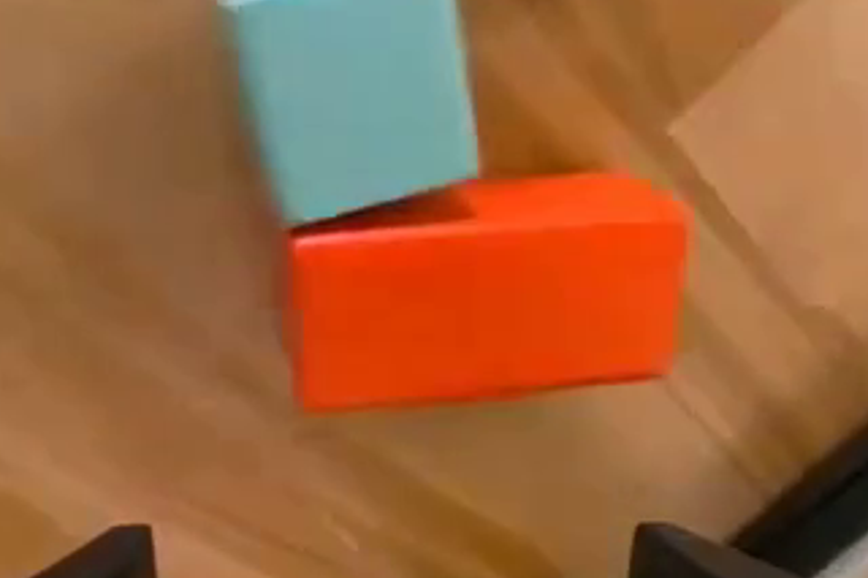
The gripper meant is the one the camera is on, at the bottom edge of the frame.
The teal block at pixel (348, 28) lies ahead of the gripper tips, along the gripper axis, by 3.1 cm.
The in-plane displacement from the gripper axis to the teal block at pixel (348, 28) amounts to 0.7 cm left and 6.2 cm up.
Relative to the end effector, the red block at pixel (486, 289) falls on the right.
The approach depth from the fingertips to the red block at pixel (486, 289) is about 3.8 cm.
